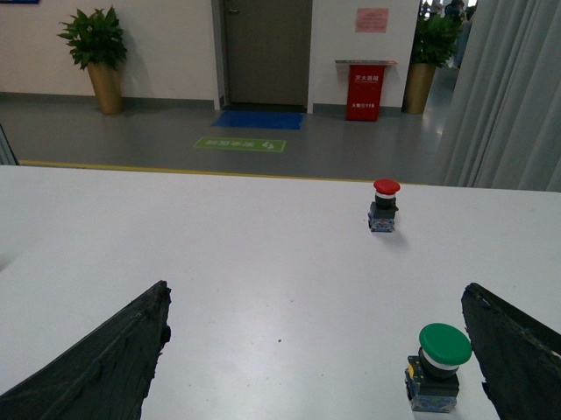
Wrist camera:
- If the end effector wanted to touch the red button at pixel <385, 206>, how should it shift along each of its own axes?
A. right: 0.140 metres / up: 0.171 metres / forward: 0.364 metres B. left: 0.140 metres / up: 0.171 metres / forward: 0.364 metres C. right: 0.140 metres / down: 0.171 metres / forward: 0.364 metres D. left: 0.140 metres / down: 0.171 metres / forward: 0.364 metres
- C
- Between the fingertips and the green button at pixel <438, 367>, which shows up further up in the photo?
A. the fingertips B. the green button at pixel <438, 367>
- A
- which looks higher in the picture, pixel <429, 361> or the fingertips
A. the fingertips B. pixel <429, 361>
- A
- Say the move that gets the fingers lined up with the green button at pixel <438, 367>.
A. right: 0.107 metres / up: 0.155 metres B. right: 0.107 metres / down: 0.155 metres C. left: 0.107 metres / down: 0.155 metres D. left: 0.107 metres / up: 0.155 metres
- B
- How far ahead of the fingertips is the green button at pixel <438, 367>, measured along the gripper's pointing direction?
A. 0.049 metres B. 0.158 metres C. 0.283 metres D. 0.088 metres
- D
